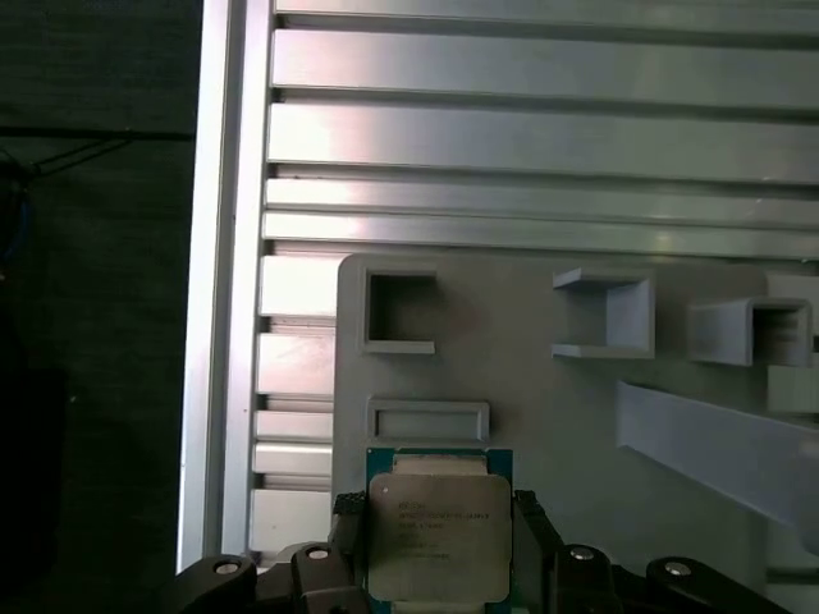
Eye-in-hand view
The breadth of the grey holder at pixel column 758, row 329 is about 2.8 cm.
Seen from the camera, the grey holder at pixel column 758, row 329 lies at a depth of 23.7 cm.
